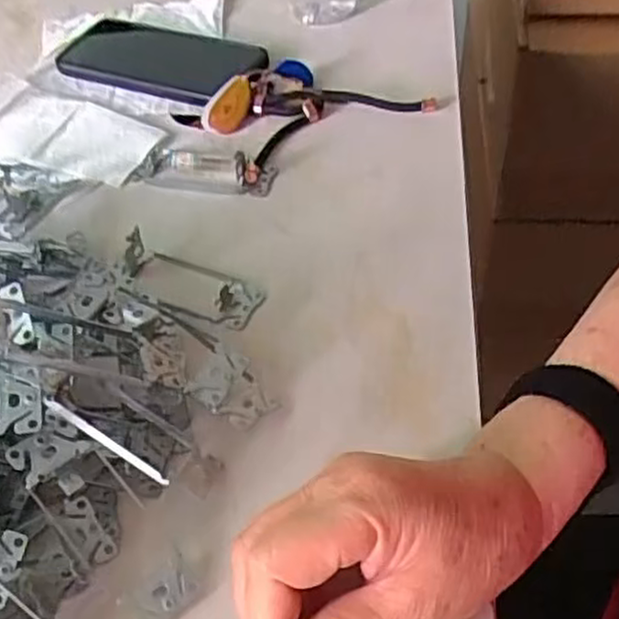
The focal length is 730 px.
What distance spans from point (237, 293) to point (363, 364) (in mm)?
91

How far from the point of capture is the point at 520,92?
32.14 inches

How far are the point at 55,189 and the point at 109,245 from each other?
0.232 ft

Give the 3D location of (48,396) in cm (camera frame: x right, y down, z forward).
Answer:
(-12.0, 4.1, 33.6)

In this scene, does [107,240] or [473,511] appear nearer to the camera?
[473,511]

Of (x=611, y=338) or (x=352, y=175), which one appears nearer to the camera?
(x=611, y=338)

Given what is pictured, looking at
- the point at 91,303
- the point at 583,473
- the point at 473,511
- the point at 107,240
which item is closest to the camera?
the point at 473,511

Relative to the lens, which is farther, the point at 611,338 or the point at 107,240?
the point at 107,240

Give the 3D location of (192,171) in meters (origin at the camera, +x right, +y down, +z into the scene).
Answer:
(-0.080, -0.090, 0.535)

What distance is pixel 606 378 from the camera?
1.037 ft

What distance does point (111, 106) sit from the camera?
618 mm

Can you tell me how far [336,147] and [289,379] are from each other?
0.208 m

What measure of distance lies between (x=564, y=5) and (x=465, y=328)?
0.494 meters

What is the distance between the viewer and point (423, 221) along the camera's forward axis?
47.8cm

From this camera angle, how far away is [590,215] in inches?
35.50

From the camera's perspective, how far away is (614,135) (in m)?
0.834

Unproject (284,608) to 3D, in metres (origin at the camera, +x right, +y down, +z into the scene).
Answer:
(-0.009, 0.109, 0.249)

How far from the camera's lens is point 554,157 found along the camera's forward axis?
33.87 inches

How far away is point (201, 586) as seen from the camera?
316 mm

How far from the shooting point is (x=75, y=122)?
58.9 centimetres

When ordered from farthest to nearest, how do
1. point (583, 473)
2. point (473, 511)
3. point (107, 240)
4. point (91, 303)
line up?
point (107, 240) → point (91, 303) → point (583, 473) → point (473, 511)

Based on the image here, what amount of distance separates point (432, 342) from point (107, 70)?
371mm

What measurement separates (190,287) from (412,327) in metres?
0.142
